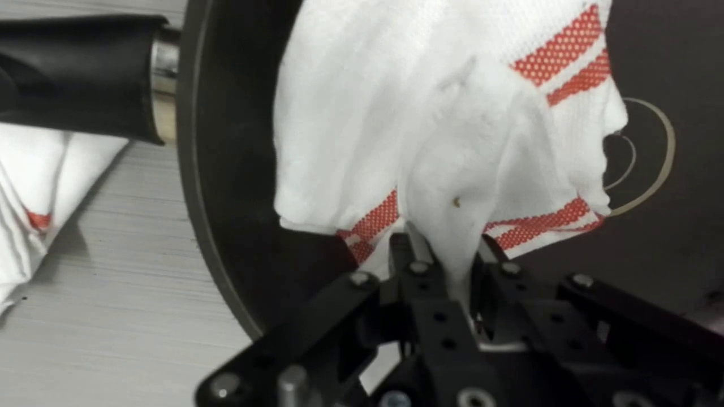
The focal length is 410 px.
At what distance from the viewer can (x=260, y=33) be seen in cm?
14.4

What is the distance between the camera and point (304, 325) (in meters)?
0.101

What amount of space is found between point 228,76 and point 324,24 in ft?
0.119

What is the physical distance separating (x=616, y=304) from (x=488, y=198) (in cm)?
4.9

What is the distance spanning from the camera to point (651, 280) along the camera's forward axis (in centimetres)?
20.7

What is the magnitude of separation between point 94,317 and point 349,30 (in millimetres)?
242

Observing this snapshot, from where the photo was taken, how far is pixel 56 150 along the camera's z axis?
0.619ft

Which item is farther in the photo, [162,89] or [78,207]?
[78,207]

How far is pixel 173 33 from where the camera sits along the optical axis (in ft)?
0.437

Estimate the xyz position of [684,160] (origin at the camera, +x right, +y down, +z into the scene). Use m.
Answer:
(0.136, -0.019, 0.176)

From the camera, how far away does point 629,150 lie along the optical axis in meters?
0.177

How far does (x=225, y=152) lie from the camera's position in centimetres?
15.1

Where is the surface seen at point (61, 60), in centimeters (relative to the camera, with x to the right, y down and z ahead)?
(-9.0, -4.3, 12.4)

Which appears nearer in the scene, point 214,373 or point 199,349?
point 214,373

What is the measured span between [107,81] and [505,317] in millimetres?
141

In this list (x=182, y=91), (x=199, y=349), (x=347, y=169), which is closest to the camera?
(x=182, y=91)

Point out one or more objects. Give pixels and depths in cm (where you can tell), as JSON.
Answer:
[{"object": "handle", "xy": [85, 73], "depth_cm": 12.7}, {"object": "pale ring", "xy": [672, 141]}]

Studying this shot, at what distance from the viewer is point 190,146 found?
13.5 centimetres
